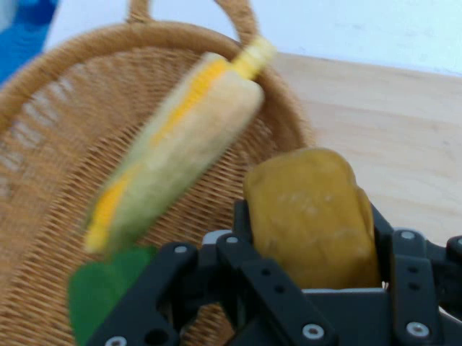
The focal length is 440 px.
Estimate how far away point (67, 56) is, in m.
0.346
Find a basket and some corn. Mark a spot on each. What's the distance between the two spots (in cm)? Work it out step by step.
Basket: at (58, 129), depth ≈ 37.3 cm
Corn: at (180, 151), depth ≈ 29.8 cm
Gap in the image plane ≈ 11.5 cm
Depth gap = 37.3 − 29.8 = 7.5 cm
Distance = √(gap in the image plane² + depth gap²) = √(11.5² + 7.5²) = 13.7 cm
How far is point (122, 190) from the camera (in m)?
0.309
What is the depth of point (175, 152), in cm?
29.8
